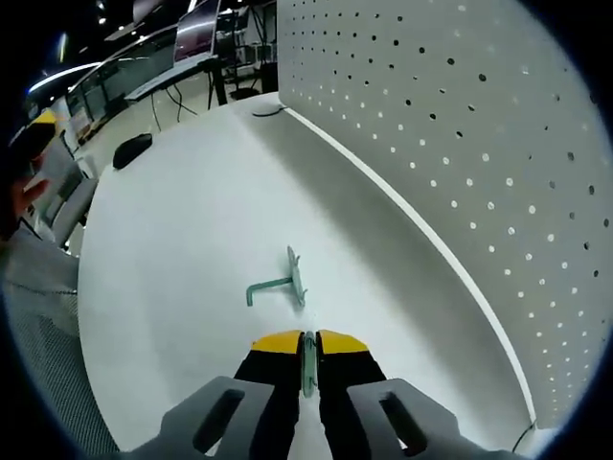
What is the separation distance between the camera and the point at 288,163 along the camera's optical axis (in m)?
0.226

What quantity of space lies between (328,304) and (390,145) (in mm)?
154

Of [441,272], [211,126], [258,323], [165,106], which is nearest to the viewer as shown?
[258,323]

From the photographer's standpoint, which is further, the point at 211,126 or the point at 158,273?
the point at 211,126

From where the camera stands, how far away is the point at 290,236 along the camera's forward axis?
171 millimetres

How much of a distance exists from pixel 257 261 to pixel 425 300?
0.142m

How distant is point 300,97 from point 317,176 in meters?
0.156

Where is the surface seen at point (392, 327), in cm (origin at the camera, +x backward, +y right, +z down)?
(-13.0, 6.1, 6.7)

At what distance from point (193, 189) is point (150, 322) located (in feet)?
0.498

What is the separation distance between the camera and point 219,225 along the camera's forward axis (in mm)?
175

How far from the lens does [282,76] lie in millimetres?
265

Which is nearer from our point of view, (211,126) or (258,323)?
(258,323)

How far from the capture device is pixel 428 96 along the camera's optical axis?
106mm

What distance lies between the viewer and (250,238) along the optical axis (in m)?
0.169

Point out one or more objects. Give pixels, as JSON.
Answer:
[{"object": "green hook", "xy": [307, 369]}]

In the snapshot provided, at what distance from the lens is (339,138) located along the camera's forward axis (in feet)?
0.764

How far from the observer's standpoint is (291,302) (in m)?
0.141

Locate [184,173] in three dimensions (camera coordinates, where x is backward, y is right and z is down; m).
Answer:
(-0.219, -0.164, -0.082)
